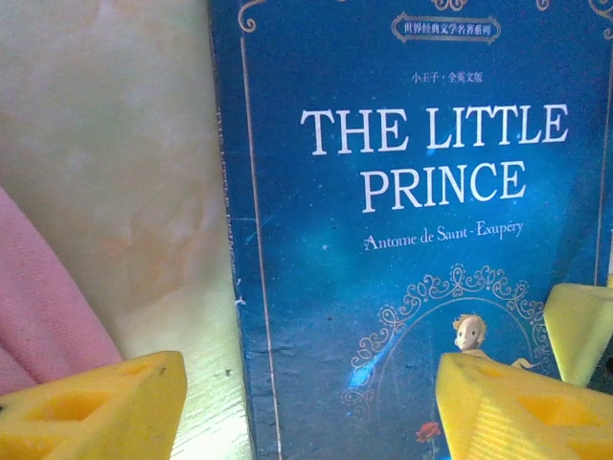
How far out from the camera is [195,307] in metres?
0.12

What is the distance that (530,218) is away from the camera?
141 millimetres

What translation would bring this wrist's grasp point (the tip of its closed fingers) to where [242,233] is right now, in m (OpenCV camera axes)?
(-0.020, -0.029, 0.016)

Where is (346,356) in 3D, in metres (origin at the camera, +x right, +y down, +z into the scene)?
(0.013, 0.042, 0.126)

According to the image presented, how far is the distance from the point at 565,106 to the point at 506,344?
0.303 ft

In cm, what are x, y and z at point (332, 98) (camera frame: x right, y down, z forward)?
(0.8, -4.0, 11.3)

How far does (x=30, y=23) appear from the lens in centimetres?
9.6

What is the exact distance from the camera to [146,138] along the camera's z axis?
4.26 inches

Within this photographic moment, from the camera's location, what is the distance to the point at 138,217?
0.361 ft

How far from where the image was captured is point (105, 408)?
0.07 meters

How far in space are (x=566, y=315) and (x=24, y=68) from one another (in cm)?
18.2

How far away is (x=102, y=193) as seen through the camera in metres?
0.11

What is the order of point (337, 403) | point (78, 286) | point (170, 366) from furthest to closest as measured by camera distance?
1. point (337, 403)
2. point (78, 286)
3. point (170, 366)

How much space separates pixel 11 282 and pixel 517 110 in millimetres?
163

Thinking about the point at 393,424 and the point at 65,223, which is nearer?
the point at 65,223

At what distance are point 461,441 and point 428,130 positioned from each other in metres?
0.09

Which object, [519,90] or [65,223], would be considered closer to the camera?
[65,223]

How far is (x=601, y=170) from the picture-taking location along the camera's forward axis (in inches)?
5.79

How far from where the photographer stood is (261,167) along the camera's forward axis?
110mm

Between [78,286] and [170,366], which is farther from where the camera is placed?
[78,286]

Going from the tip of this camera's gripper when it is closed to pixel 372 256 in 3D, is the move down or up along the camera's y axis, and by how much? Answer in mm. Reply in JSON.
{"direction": "up", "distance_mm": 21}

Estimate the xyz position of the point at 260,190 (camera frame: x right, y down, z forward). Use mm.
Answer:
(-14, -12, 111)

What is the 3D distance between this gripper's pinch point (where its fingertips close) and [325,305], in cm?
2.7

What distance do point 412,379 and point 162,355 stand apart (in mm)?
90

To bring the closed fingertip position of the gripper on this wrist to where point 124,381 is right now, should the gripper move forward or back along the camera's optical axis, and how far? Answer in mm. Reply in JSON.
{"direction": "back", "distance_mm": 21}

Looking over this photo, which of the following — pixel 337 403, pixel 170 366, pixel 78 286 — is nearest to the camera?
pixel 170 366

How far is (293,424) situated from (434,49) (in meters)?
0.13
